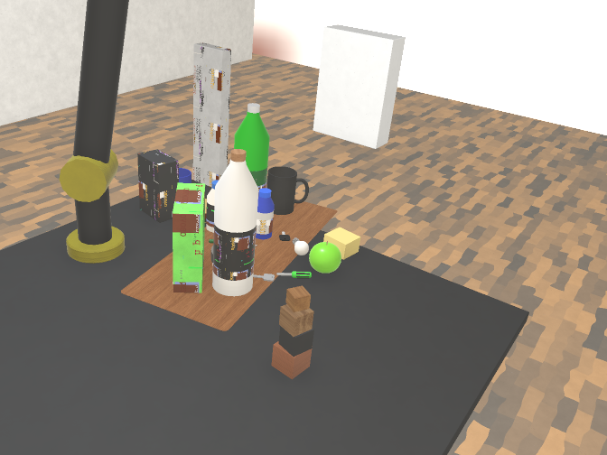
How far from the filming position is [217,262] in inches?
47.80

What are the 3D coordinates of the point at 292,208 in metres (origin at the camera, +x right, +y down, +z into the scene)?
(-0.032, -0.053, 1.610)

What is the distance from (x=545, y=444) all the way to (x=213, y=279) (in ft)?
4.339

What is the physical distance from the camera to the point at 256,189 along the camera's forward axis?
1158 mm

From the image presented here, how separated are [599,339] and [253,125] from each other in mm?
1840

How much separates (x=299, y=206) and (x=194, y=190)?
1.533 feet

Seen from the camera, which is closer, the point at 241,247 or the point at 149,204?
the point at 241,247

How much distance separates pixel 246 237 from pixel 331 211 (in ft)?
1.661

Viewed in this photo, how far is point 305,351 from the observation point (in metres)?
1.036

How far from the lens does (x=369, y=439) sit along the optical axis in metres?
0.934

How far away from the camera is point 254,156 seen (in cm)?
143.4

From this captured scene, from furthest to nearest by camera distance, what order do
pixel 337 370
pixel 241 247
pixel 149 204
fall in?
pixel 149 204, pixel 241 247, pixel 337 370

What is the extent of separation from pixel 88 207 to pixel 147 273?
0.192 meters

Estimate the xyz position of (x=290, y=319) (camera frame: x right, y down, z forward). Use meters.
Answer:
(-0.023, 0.155, 0.986)

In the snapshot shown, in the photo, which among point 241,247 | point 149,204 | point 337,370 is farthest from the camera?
point 149,204

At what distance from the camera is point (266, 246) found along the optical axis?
144.1 cm

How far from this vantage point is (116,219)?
1.487 metres

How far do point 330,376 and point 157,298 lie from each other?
402 millimetres

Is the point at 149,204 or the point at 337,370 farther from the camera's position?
the point at 149,204

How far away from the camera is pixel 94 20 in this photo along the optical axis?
107.8 cm

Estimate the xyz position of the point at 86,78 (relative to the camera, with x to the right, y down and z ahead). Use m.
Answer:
(-0.427, -0.294, 1.130)

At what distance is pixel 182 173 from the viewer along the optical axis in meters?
1.620
